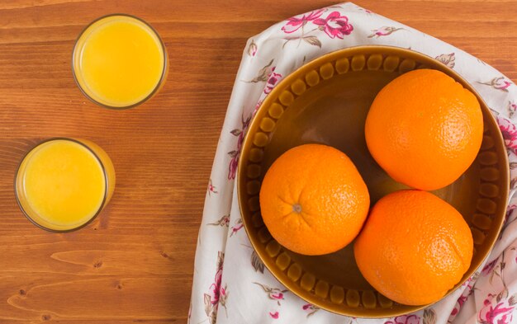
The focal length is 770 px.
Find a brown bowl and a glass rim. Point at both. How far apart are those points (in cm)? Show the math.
Brown bowl: pixel (342, 128), depth ~ 55.1 cm
Glass rim: pixel (155, 86), depth ~ 57.7 cm
Gap in the image plane ~ 14.1 cm
Depth gap = 57.7 - 55.1 = 2.6 cm
Total distance = sqrt(gap in the image plane**2 + depth gap**2) = sqrt(14.1**2 + 2.6**2) = 14.3 cm
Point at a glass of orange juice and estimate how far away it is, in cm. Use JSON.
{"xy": [64, 183], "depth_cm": 60.1}
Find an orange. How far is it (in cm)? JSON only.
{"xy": [424, 129], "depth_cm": 48.0}
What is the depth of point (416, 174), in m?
0.493
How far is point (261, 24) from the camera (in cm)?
58.6
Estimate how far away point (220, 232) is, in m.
0.576
